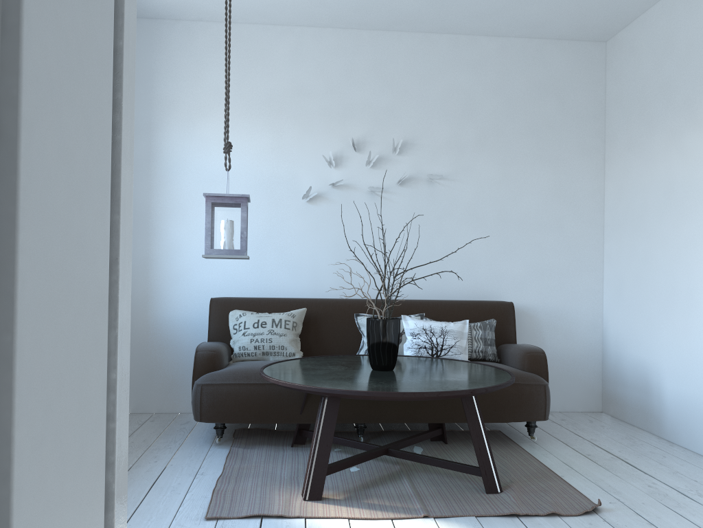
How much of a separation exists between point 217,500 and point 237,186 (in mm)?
2414

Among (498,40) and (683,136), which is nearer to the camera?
(683,136)

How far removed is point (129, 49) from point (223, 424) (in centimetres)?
308

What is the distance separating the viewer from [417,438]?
3374 millimetres

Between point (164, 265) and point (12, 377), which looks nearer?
point (12, 377)

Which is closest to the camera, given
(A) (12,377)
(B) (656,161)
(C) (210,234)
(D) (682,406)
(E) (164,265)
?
(A) (12,377)

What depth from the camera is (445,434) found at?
360 centimetres

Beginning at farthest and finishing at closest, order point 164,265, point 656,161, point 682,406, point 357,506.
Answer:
point 164,265 → point 656,161 → point 682,406 → point 357,506

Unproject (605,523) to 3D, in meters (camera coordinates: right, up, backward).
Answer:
(1.03, -1.00, -2.46)

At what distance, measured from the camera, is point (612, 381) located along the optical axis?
448 centimetres

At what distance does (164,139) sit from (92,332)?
13.3ft

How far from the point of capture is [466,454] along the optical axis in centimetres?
341

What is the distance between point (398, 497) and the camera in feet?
8.89

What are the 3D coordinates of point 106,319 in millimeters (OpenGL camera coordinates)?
(-257, -46, -639)

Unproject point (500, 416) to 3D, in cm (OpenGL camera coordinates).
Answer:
(87, -82, -354)

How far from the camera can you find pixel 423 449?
348cm

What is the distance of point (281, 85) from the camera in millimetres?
4427

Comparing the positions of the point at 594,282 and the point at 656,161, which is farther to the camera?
the point at 594,282

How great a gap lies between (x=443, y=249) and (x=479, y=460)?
6.60 ft

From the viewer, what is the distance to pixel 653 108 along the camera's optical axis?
401 centimetres

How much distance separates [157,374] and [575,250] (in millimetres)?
3215

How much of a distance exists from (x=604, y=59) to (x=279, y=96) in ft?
8.15

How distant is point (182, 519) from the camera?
2.43 meters
